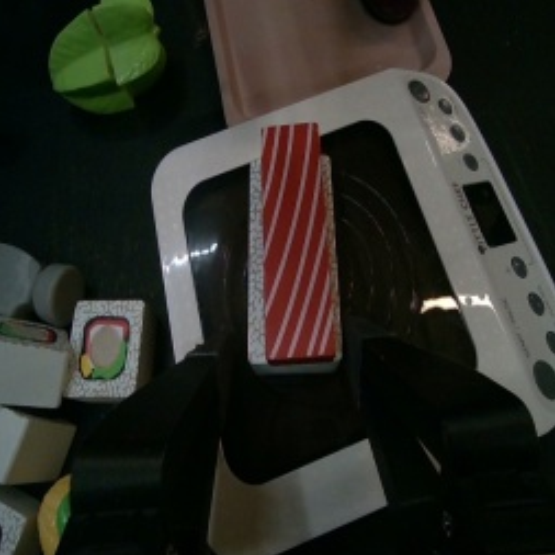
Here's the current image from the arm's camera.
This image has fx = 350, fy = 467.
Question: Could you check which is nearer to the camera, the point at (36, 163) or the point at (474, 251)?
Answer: point at (474, 251)

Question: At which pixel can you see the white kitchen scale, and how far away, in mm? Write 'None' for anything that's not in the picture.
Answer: (468, 262), 156 mm

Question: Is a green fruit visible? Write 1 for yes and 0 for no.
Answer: 1

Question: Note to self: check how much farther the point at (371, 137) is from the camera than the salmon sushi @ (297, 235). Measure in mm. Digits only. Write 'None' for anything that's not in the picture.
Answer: 47

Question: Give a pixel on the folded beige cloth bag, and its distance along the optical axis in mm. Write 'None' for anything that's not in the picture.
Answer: None

